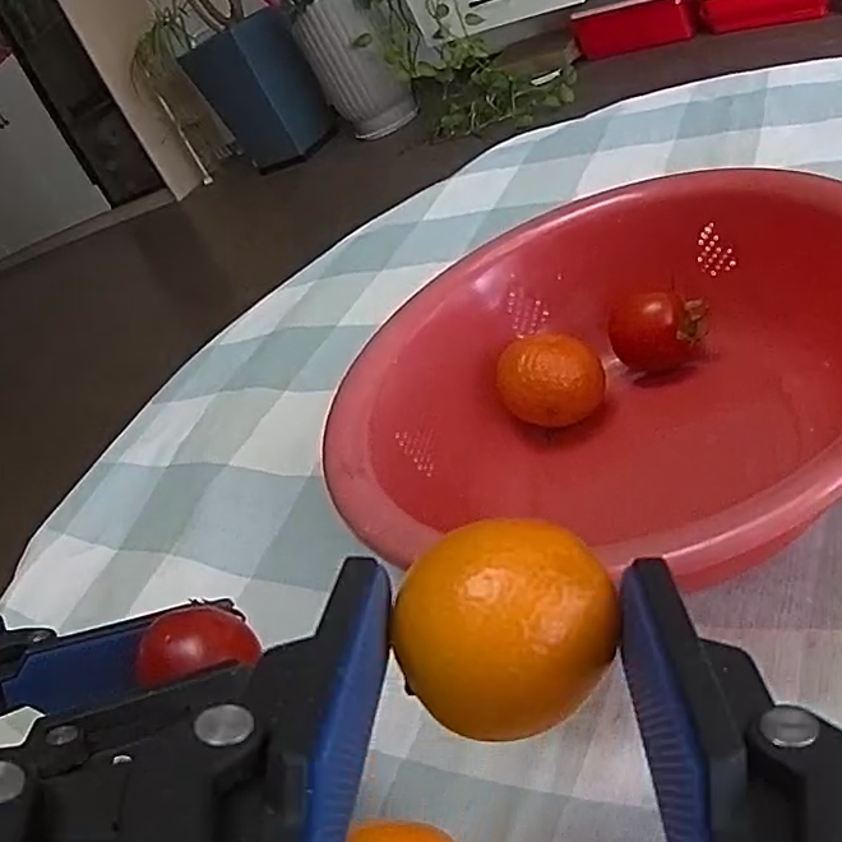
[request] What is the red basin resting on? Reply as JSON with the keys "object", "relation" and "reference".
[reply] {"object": "red basin", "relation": "on", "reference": "checked tablecloth"}
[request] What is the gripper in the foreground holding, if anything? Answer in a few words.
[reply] An orange citrus fruit
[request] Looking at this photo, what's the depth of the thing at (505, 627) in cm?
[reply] 10.9 cm, roughly.
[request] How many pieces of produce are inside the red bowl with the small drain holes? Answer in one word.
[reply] Two
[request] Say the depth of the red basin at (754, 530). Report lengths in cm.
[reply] The red basin at (754, 530) sits about 15.4 cm away.
